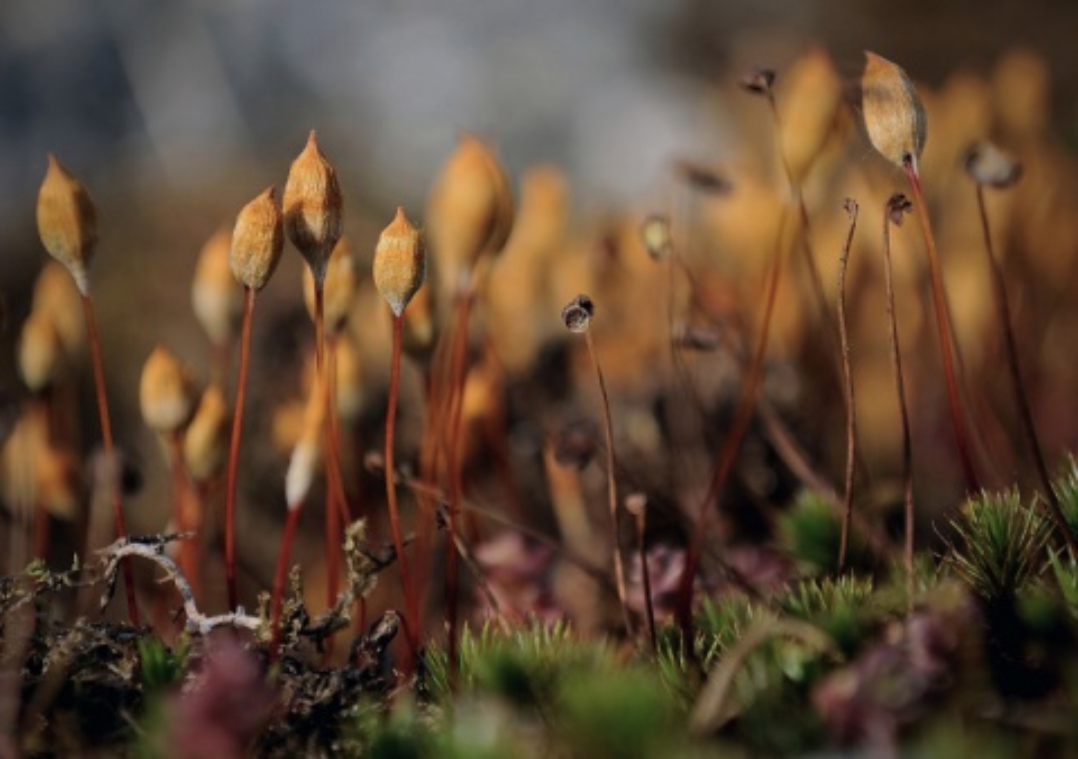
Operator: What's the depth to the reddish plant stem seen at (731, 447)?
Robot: 106 millimeters
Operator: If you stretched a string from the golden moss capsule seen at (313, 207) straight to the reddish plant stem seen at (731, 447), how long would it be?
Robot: 28 millimeters
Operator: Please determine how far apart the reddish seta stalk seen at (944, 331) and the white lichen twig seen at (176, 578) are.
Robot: 41 millimeters
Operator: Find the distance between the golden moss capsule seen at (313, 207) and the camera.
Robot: 96 millimeters
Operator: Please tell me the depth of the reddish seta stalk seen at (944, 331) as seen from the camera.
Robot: 98 millimeters
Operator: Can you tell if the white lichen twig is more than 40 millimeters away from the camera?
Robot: yes
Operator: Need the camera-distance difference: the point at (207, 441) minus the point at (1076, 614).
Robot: 26 millimeters
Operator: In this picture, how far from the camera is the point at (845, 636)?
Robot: 86 millimeters
